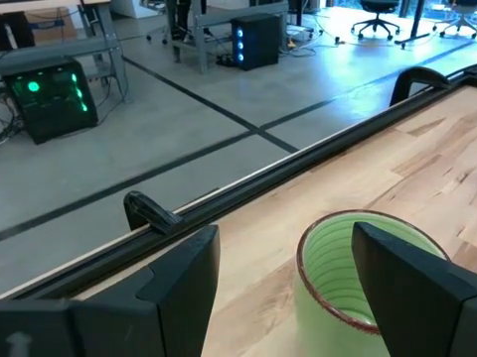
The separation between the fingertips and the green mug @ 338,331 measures 9 centimeters.
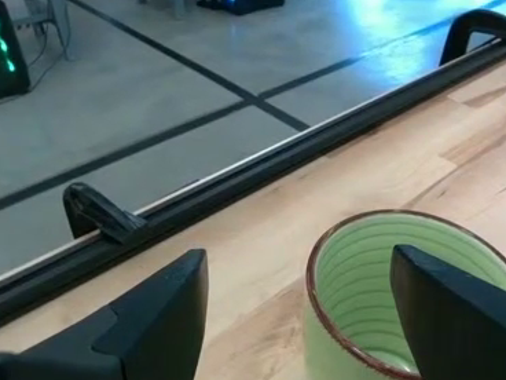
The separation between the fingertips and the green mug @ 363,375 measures 8 centimeters.
